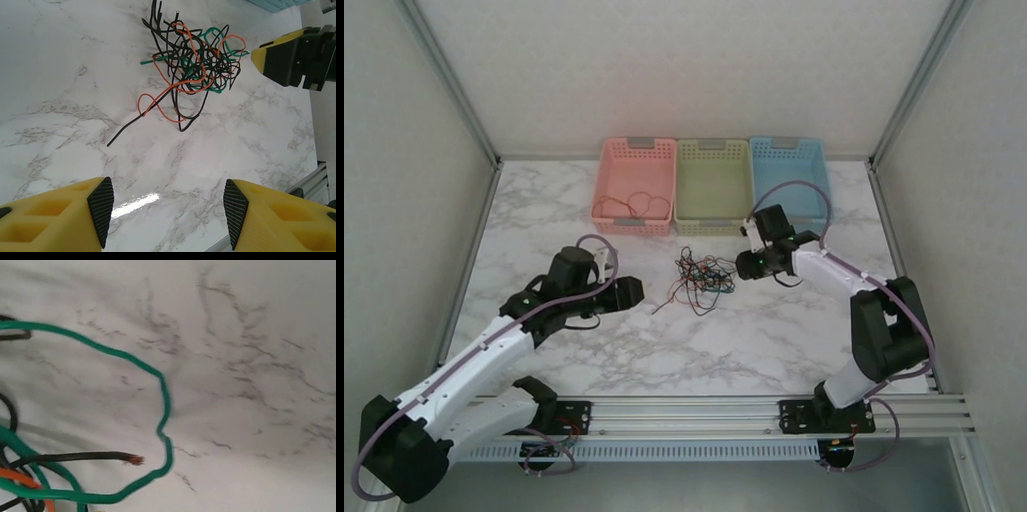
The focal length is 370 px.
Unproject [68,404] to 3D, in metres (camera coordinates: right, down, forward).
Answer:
(-0.044, 0.008, 0.160)

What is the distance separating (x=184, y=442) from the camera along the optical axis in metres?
0.153

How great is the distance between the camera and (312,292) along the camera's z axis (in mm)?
146

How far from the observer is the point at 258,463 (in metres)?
0.148

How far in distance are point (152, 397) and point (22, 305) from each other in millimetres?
72

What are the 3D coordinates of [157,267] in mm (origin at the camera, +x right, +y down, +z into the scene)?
(-4, -50, 154)

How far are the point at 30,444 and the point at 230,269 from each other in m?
0.115

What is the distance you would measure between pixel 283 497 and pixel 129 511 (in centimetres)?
6.4

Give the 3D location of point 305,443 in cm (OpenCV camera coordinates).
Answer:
(5.6, 2.3, 14.6)

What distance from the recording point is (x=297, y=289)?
14.6 centimetres

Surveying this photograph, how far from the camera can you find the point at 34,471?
15.8 centimetres

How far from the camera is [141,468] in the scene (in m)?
0.155

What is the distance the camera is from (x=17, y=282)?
163 millimetres

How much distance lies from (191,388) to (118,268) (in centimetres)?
6.1

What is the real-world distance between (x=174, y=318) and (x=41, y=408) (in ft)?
0.232

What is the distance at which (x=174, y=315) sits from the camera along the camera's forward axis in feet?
0.503

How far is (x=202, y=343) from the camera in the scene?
15.2 centimetres
